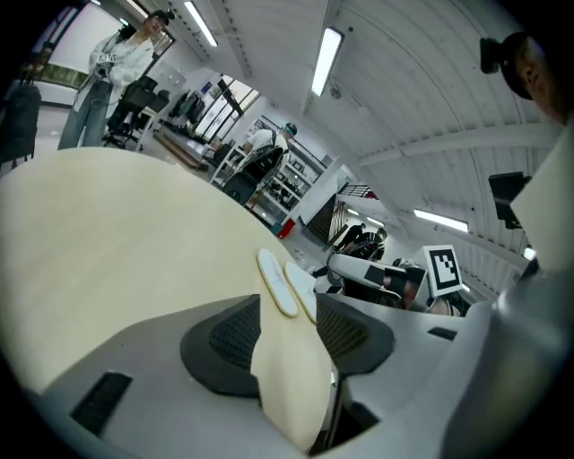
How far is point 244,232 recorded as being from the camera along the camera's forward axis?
0.544 metres

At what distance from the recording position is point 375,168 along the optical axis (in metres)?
2.962

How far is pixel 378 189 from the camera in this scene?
3408 millimetres

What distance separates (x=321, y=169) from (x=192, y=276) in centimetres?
322.1

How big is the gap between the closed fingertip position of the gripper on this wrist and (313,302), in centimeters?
43.3

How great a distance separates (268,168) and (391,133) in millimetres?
2175

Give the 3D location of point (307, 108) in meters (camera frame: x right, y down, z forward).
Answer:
(0.449, -2.877, 2.609)

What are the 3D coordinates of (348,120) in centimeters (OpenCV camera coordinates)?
(122.0, -221.0, 219.8)

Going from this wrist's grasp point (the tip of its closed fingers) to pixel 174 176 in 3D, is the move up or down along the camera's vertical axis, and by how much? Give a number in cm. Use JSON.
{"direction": "up", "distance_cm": 27.9}

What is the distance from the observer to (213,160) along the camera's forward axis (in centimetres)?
289.5

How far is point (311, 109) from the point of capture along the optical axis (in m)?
2.649

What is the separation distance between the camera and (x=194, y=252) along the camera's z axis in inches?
11.10

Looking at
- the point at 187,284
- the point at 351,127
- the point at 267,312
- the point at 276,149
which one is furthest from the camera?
the point at 351,127

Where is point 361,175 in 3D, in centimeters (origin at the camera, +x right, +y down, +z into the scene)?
(202.9, -148.8, 334.8)

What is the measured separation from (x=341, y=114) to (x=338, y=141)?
925mm

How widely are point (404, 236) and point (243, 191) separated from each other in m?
5.460

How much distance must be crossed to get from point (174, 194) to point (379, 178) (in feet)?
13.853

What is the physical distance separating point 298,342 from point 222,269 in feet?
0.840

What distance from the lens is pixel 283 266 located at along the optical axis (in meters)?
0.556

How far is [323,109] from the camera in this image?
7.838ft

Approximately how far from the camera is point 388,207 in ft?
11.689

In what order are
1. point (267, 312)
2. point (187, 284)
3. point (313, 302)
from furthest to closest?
point (313, 302) > point (267, 312) > point (187, 284)

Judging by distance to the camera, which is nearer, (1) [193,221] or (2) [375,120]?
(1) [193,221]

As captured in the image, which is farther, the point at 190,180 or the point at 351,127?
the point at 351,127

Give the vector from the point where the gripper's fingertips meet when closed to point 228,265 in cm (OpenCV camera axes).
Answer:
(-16.6, 4.4, 22.4)

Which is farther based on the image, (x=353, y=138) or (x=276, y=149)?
(x=353, y=138)

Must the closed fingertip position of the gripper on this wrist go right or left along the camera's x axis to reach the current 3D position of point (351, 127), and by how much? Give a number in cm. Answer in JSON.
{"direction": "right", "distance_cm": 132.4}
